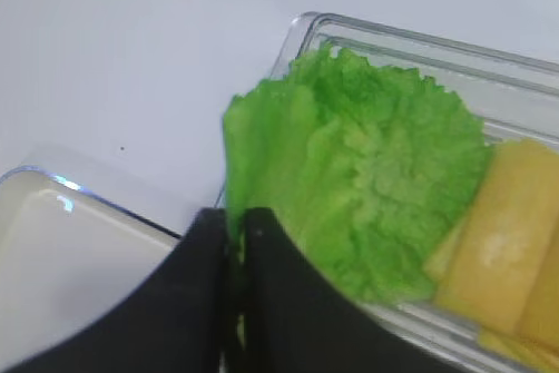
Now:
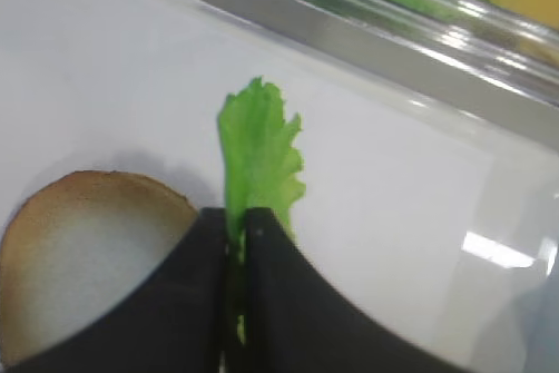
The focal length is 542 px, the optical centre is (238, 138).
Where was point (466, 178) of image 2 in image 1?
out of view
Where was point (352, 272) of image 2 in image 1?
out of view
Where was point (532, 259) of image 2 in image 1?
out of view
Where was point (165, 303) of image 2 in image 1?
on the gripper
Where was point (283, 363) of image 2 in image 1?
on the gripper
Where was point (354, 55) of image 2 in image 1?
hidden
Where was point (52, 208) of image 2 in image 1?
out of view
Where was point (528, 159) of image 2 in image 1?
out of view
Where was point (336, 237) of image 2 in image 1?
out of view
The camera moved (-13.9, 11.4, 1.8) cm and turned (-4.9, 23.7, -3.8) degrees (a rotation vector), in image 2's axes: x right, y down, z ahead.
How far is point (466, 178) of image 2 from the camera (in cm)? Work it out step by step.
Match in image 1: out of view, so can't triangulate
Estimated depth ≈ 27.0 cm
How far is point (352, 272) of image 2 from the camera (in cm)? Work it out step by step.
Match in image 1: out of view, so can't triangulate
Estimated depth ≈ 25.5 cm
